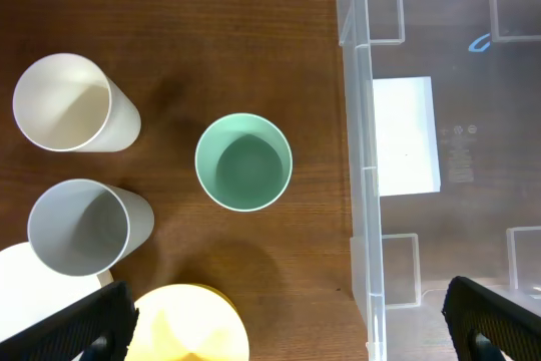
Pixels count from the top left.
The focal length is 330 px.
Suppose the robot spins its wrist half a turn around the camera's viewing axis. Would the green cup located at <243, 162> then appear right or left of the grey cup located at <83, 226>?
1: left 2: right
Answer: 1
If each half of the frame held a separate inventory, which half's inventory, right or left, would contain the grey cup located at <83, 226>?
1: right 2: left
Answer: 2
